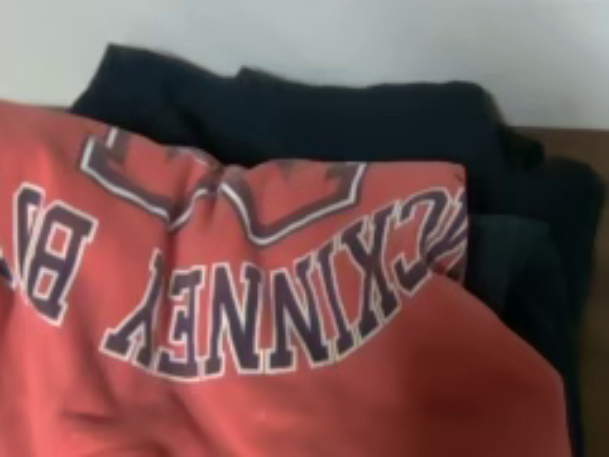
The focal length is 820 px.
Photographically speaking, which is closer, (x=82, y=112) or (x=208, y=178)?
(x=208, y=178)

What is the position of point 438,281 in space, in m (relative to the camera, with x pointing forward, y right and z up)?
(0.285, 0.047, -0.019)

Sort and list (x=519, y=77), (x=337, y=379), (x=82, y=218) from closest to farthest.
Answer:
(x=337, y=379) < (x=82, y=218) < (x=519, y=77)

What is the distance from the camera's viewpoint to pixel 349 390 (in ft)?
0.95

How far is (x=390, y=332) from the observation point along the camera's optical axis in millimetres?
289

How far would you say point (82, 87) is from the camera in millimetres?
552

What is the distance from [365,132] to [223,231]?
0.412 feet

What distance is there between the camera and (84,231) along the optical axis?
316 millimetres

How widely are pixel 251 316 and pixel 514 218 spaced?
0.12m

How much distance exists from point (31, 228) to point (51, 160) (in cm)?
2.8

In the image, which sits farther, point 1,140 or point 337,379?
point 1,140

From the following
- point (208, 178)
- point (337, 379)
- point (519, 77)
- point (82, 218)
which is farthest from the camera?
point (519, 77)

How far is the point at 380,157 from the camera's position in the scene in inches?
16.29

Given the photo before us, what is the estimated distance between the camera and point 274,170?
1.145 ft

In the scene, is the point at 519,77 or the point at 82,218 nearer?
the point at 82,218

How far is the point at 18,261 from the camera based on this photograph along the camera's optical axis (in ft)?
1.05

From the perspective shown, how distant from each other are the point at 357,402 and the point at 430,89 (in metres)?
0.20

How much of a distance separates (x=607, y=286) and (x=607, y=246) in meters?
0.02

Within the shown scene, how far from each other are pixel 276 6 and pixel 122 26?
0.333ft

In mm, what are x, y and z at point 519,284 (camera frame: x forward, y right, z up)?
(324, 86, -22)

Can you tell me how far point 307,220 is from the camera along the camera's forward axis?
32.6cm

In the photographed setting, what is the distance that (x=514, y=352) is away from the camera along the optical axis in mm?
276

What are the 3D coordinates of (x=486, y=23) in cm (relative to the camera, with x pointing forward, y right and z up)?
(42.0, 9.3, 10.4)
